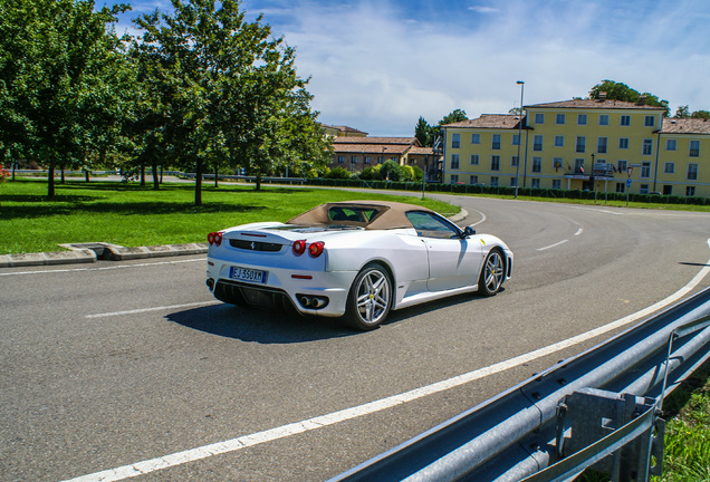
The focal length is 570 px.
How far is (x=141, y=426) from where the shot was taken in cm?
360

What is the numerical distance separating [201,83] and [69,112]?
5.84 meters

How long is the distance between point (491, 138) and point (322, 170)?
23594 mm

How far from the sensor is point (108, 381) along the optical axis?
4375 millimetres

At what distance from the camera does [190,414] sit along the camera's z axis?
12.5ft

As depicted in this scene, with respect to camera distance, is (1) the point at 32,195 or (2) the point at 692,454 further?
(1) the point at 32,195

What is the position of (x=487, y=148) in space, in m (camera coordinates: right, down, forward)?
(17.73, -12.35, 76.75)

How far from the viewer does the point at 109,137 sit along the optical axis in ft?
68.2

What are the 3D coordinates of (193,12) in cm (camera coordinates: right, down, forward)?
(-665, -941, 2359)

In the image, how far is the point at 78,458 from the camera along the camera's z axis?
3178mm

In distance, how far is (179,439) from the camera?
3447mm

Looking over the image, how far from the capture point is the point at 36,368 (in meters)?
4.60

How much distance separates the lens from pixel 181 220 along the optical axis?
1878 cm

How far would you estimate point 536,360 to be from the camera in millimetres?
5160

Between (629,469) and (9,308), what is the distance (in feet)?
21.8

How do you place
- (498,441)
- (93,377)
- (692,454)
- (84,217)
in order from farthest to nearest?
(84,217), (93,377), (692,454), (498,441)

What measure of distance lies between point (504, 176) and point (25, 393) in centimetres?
7638

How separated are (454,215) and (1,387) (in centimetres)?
2209

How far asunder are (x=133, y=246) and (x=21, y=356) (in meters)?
7.62

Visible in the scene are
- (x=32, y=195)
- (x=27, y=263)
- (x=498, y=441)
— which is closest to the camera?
(x=498, y=441)

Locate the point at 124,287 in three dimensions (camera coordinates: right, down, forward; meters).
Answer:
(-3.28, 0.66, 8.14)

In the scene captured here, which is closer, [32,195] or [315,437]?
[315,437]

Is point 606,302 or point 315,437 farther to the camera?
point 606,302
